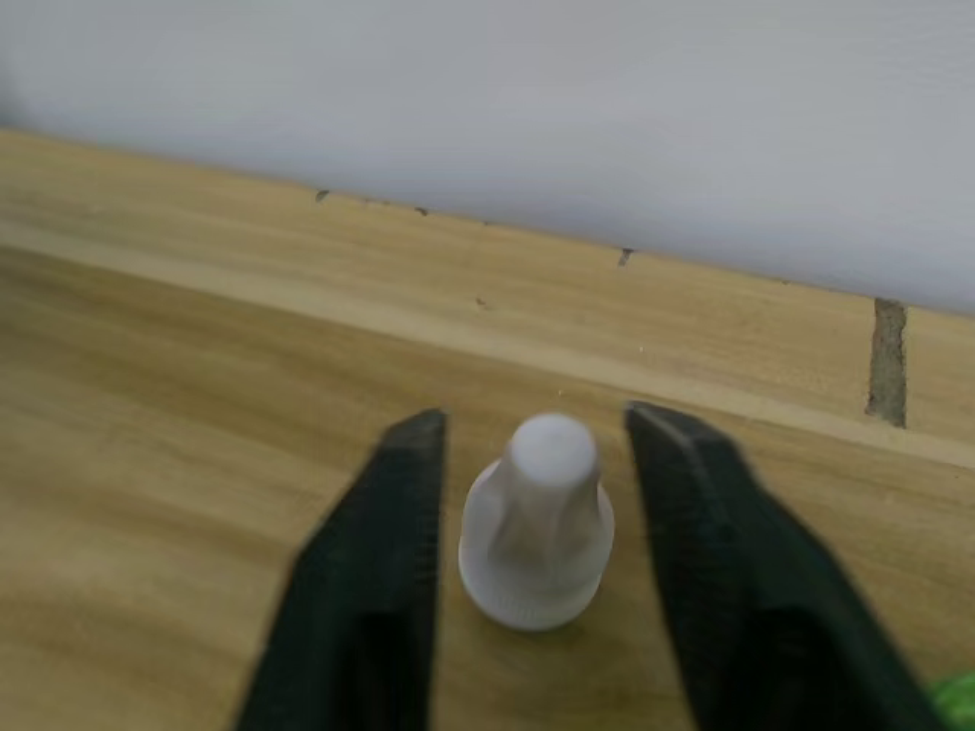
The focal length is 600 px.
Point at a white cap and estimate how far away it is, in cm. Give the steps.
Pixel: (537, 533)
Edge pixels: (463, 512), (613, 531)
Size in the image = sqrt((613 - 463)**2 + (531 - 512)**2) = 151 px
Real size ~ 2.5 cm
Distance from the camera = focal length * real size / size in the image = 600 * 2.5 / 151 = 9.9 cm
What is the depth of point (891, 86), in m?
0.16
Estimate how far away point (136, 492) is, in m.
0.12
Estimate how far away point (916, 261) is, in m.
0.19
